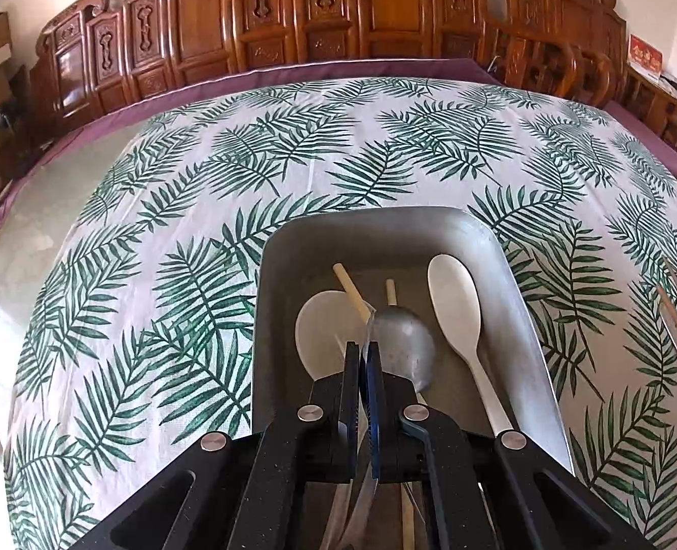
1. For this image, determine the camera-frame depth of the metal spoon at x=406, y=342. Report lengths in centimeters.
Depth: 15.9 centimeters.
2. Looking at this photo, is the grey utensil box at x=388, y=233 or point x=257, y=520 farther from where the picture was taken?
The more distant is the grey utensil box at x=388, y=233.
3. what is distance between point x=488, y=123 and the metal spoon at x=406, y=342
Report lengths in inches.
That's roughly 13.2 inches.
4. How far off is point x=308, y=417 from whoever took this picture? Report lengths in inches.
3.0 inches.
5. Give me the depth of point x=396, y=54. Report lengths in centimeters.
The depth is 89.0 centimeters.
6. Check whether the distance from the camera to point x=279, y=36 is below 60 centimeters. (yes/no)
no
